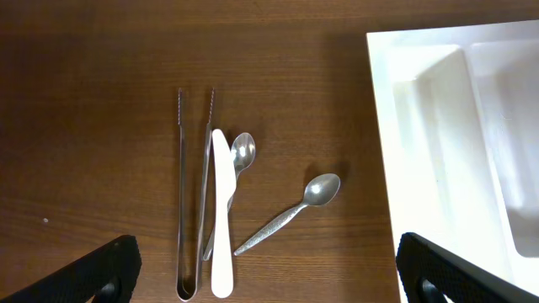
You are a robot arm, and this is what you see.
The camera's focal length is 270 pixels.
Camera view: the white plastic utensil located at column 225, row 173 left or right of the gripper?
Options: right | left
left
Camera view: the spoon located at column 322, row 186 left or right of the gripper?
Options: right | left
right
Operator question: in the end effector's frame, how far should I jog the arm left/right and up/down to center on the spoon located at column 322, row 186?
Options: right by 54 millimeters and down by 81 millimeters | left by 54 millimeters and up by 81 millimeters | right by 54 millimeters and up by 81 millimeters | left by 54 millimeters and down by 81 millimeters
right by 54 millimeters and down by 81 millimeters
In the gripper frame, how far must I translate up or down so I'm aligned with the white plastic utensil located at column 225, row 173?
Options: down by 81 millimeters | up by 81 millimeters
down by 81 millimeters
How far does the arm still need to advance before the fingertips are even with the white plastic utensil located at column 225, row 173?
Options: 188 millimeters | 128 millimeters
188 millimeters
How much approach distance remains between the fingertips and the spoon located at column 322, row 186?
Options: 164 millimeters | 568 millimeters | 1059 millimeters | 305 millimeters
164 millimeters
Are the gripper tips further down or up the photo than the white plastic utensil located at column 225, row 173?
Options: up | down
down
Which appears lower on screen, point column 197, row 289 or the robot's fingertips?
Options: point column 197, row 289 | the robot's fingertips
point column 197, row 289
